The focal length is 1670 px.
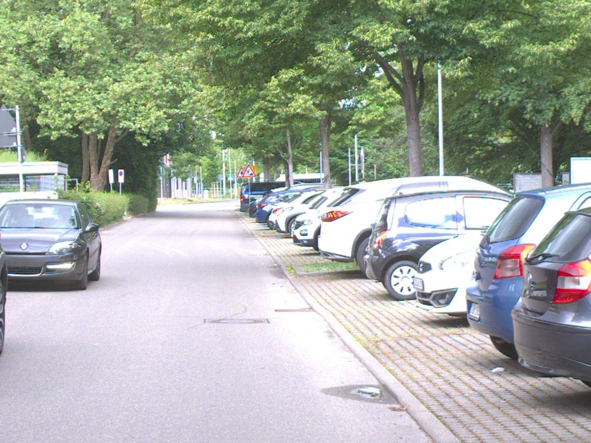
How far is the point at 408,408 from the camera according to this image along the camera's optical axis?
40.0ft

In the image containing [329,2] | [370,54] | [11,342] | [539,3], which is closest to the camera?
[11,342]

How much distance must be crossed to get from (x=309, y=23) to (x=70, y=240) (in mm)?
6230

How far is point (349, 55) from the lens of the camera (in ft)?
94.1

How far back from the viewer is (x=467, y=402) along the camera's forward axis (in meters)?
12.1

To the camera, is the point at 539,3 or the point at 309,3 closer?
the point at 309,3

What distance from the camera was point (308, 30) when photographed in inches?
1148

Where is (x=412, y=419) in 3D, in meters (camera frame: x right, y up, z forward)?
(0.81, -1.36, 11.54)

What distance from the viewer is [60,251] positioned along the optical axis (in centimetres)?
2598

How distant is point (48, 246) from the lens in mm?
25937

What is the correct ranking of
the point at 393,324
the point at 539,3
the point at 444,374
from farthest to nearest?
the point at 539,3 > the point at 393,324 > the point at 444,374

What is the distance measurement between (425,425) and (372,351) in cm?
528

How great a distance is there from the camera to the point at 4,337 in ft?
50.8

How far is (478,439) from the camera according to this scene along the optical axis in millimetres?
10356

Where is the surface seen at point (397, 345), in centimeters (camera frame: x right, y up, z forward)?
(102, -124, 1679)

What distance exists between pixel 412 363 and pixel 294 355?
5.99ft

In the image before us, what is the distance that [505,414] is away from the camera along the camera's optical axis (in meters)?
11.4

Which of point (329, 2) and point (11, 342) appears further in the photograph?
point (329, 2)

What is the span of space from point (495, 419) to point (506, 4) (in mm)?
22816

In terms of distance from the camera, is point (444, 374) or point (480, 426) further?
point (444, 374)

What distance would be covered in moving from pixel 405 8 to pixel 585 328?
18212 mm

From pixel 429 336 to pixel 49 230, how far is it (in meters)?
10.7

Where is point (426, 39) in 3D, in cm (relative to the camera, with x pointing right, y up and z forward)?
(222, 308, 2843)
